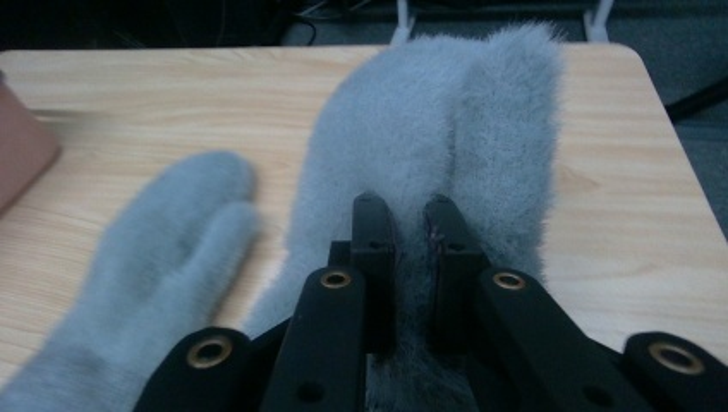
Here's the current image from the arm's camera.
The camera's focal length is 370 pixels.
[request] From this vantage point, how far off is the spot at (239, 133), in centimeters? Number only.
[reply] 34
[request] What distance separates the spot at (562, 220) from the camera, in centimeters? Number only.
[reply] 24
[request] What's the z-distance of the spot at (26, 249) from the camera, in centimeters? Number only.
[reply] 28
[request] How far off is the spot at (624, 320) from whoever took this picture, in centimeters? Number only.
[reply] 20
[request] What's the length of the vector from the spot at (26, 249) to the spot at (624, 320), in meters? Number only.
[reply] 0.41
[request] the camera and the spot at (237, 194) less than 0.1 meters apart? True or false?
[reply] False.
